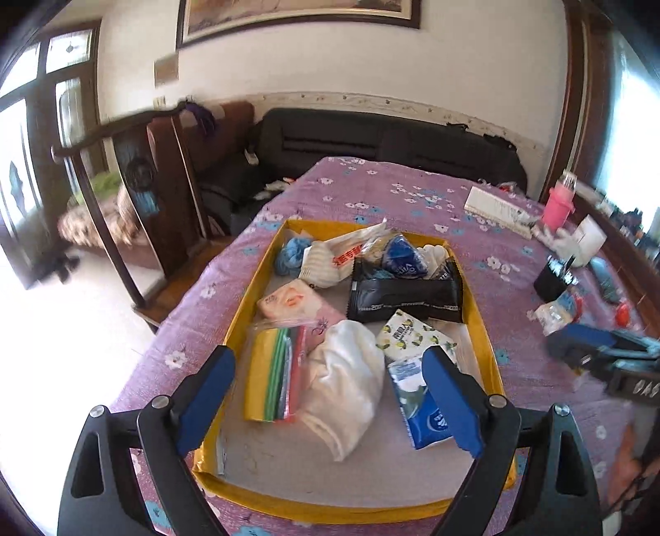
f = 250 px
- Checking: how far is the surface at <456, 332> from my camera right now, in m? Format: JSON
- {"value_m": 0.244}
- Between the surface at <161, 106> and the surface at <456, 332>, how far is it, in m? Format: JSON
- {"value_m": 2.650}
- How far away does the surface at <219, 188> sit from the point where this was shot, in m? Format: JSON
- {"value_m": 1.170}
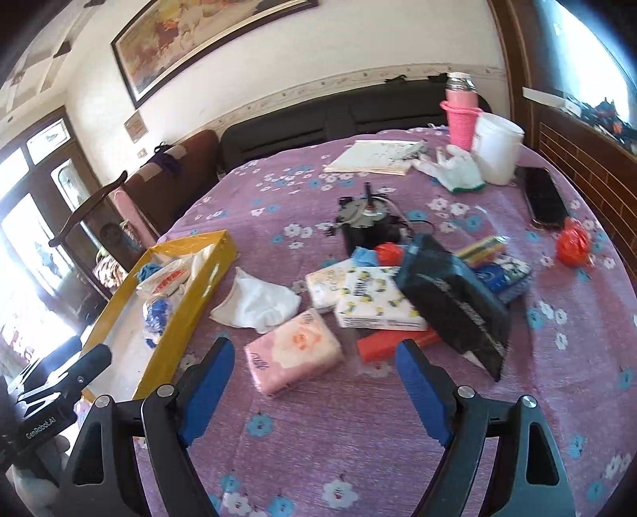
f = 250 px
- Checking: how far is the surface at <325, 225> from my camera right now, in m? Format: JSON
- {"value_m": 0.351}
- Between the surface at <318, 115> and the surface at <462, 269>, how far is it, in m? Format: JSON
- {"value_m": 1.548}
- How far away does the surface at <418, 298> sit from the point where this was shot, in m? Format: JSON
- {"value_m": 0.143}
